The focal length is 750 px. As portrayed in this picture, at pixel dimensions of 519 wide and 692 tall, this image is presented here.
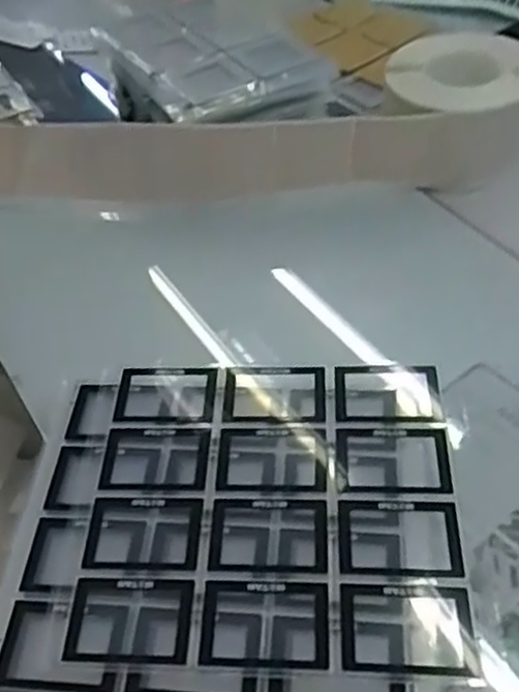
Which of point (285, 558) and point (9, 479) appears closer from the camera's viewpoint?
point (285, 558)

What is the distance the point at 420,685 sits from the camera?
1.506ft

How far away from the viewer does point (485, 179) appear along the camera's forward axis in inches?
34.59

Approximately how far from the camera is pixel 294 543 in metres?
0.532

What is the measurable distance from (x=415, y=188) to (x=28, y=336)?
0.556m

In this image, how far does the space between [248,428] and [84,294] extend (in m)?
0.474

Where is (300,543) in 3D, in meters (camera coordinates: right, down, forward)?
(0.029, 0.142, 0.532)

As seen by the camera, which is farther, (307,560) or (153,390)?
(153,390)

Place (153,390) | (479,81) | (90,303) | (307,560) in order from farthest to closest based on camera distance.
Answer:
(90,303) > (479,81) > (153,390) > (307,560)

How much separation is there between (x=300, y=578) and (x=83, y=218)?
54.9cm

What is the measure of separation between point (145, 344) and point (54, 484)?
1.618 ft

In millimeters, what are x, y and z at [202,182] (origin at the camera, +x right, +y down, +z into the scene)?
(-70, -196, 926)

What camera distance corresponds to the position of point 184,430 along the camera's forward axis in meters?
0.614

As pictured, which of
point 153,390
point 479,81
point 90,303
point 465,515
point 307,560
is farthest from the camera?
point 90,303

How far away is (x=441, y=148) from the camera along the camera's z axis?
85.3cm

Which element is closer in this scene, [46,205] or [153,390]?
[153,390]

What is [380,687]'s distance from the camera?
46.0 cm

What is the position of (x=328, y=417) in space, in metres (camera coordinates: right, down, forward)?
(0.055, 0.058, 0.608)

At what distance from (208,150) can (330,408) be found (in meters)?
0.383

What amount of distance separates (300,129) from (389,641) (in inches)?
21.47

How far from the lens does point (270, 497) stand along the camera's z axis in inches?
22.10

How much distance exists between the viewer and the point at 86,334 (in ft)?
3.457

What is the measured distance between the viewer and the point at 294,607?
1.642 ft
